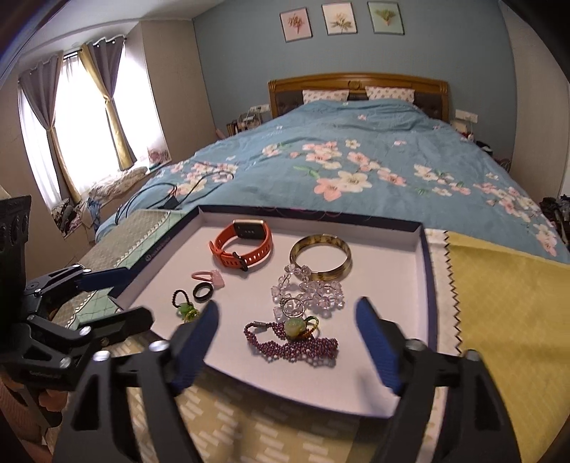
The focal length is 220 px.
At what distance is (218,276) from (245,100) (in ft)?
8.680

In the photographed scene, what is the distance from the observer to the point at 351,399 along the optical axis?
0.376 feet

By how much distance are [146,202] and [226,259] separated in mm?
716

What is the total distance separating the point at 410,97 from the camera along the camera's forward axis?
4.265 ft

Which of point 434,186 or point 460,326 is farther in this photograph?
point 434,186

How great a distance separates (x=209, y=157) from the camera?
1.041 meters

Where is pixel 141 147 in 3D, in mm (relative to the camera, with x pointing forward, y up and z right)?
(1960, 1158, -1698)

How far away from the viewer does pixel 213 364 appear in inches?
5.81

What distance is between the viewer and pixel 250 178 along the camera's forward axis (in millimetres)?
541

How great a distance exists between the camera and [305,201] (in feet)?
1.473

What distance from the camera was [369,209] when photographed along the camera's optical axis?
403 millimetres

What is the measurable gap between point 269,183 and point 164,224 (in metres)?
0.268

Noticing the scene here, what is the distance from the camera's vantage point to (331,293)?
0.594 feet

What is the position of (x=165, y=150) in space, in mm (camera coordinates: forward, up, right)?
(2020, 1082, -1352)

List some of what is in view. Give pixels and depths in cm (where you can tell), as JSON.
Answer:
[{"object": "purple bracelet", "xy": [295, 343]}, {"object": "pale green stone", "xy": [295, 326], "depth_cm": 15.6}, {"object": "bed", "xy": [356, 149], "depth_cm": 70.9}, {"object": "silver ring", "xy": [291, 307]}]

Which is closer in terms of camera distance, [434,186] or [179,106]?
[434,186]

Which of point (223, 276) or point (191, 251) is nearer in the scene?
point (223, 276)

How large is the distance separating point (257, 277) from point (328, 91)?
2.036m
